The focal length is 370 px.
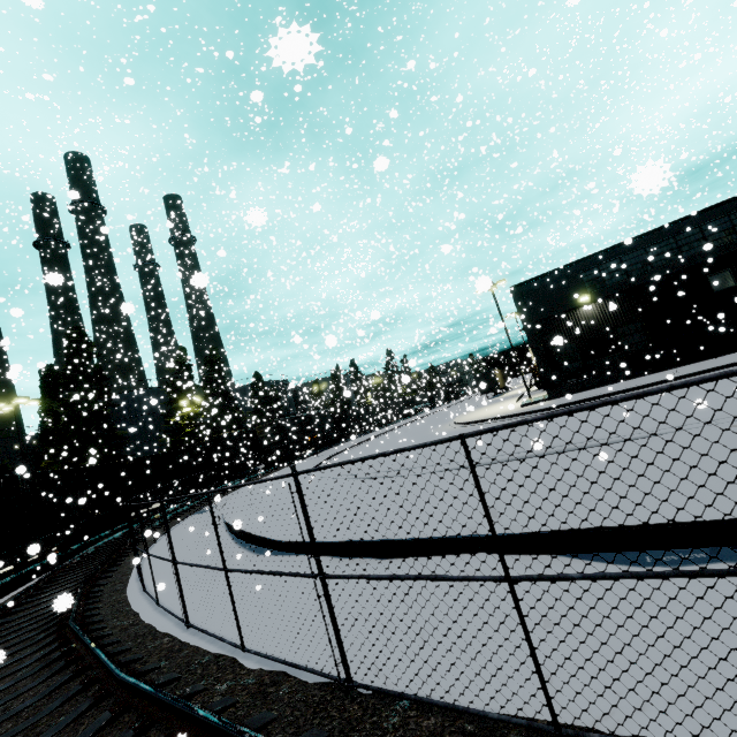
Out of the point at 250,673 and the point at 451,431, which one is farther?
the point at 451,431

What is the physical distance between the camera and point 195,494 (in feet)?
17.2

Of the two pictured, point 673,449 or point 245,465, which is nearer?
point 673,449

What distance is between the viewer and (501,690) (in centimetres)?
300

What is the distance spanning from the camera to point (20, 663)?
252 inches

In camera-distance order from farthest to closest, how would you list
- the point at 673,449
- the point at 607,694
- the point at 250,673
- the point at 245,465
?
1. the point at 245,465
2. the point at 673,449
3. the point at 250,673
4. the point at 607,694

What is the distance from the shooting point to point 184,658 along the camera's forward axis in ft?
16.4

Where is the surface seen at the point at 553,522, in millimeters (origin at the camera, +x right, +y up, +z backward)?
(2751, -2288, -5484)

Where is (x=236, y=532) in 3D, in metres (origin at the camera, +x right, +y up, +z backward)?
(-4.41, -5.49, -12.32)

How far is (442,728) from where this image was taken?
9.09ft

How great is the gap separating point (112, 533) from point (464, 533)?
83.4 ft

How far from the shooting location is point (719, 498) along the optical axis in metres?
4.72

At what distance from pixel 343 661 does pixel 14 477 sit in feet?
64.3

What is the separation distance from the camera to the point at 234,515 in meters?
15.4

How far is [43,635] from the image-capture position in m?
7.38

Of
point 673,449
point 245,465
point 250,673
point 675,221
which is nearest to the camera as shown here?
point 250,673

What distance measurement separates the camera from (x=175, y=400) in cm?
4053

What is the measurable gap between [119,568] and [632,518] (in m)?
14.6

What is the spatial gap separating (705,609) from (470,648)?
2.07m

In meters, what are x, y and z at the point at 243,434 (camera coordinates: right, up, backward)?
(-13.65, -7.23, -40.25)

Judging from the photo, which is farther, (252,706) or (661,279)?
(661,279)

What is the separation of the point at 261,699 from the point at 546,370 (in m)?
24.0

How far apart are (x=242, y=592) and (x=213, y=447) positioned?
32589 mm
